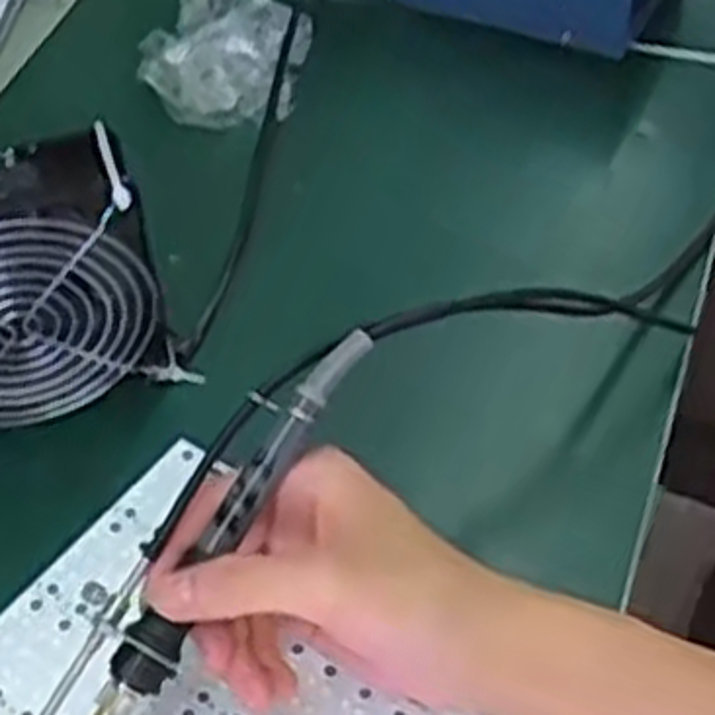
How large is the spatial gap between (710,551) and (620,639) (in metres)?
1.030

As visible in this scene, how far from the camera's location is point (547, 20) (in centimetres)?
75.9

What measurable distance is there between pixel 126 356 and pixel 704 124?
1.292 ft

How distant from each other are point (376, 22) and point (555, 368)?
0.896 feet

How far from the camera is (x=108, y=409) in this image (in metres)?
0.607

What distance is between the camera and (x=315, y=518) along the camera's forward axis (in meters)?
0.490

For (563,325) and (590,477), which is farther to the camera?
(590,477)

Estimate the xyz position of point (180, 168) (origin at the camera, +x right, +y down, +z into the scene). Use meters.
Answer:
(-0.095, -0.101, 0.733)

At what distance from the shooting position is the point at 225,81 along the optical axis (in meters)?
0.740

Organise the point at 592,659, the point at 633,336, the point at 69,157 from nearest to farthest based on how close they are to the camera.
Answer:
the point at 592,659 → the point at 69,157 → the point at 633,336

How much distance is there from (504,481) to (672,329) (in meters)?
0.111

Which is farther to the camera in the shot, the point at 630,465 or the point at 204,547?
the point at 630,465

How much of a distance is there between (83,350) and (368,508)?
16.2 cm

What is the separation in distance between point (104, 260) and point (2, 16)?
0.969 feet

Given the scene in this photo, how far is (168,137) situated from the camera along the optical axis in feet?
2.437

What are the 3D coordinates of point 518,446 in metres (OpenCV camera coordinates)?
(0.076, 0.042, 0.653)

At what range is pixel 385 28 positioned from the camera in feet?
2.582

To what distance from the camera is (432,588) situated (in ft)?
1.560

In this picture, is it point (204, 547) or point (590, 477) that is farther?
point (590, 477)

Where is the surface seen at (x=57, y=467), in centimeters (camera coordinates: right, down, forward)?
(-13.4, 4.9, 60.5)

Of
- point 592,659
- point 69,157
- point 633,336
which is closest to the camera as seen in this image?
point 592,659

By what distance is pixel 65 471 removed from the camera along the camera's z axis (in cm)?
60.6

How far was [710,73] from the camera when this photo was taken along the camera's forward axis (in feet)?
2.625
